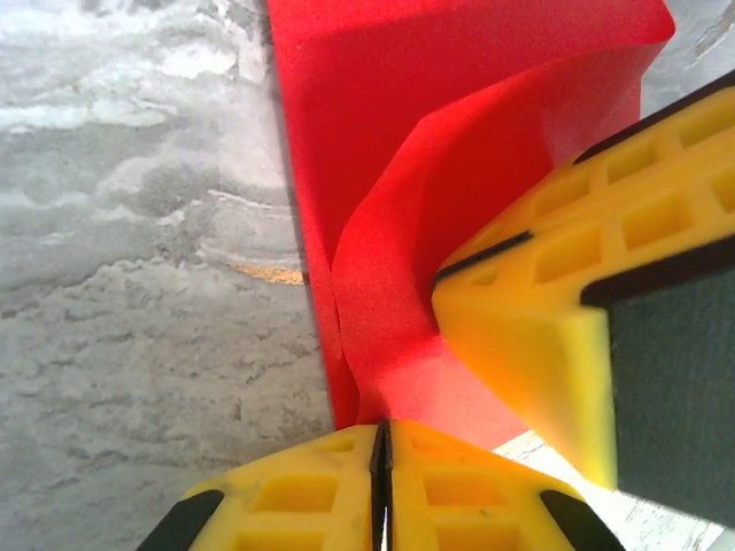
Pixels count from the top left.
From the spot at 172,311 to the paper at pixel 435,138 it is fifty-five millimetres.
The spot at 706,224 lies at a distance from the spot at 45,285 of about eighty-four millimetres.
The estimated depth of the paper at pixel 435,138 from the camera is eighty-five millimetres.
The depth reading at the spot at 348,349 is eighty-five millimetres.
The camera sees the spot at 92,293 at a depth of sixty-four millimetres.
